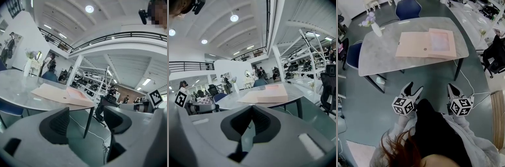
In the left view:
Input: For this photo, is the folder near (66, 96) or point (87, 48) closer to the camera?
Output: The folder near (66, 96).
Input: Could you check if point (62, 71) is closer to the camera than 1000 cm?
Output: Yes.
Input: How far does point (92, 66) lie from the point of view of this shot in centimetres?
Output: 442 cm.
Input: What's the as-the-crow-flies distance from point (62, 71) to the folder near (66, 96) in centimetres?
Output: 553 cm.
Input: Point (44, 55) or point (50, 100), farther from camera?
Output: Point (44, 55).
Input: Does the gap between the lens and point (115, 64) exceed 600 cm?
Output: No.
